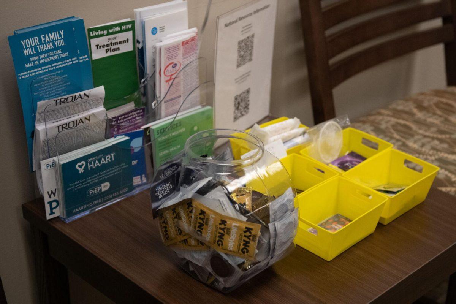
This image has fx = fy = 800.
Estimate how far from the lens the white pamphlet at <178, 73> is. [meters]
1.365

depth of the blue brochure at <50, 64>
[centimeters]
121.3

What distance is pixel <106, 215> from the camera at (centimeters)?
128.7

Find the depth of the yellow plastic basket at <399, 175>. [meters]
1.389

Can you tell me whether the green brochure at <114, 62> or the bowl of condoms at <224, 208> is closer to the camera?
bowl of condoms

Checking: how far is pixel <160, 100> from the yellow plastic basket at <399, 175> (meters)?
0.435

